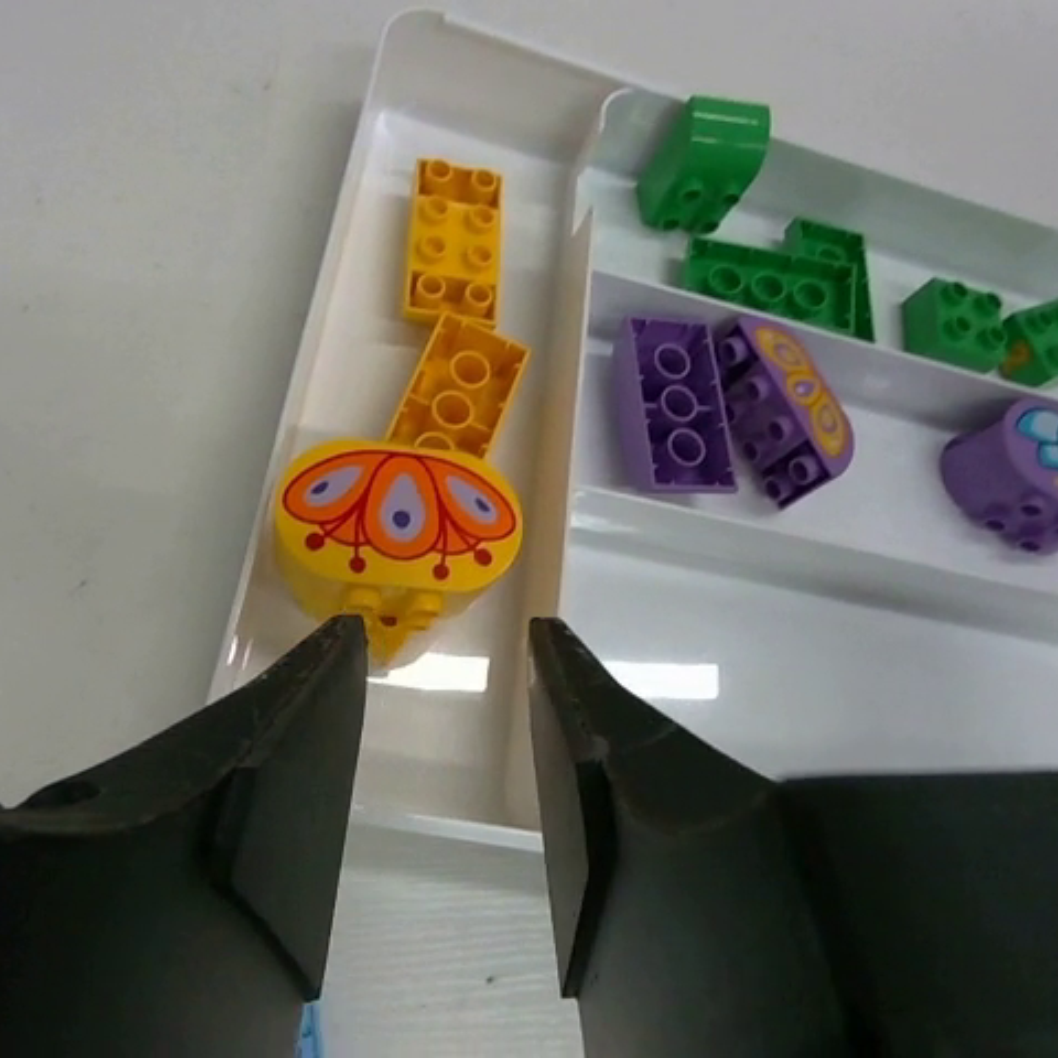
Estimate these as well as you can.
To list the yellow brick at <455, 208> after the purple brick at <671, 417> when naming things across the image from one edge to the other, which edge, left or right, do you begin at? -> right
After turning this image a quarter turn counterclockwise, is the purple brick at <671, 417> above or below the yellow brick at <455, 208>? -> above
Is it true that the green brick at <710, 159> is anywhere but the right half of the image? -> no
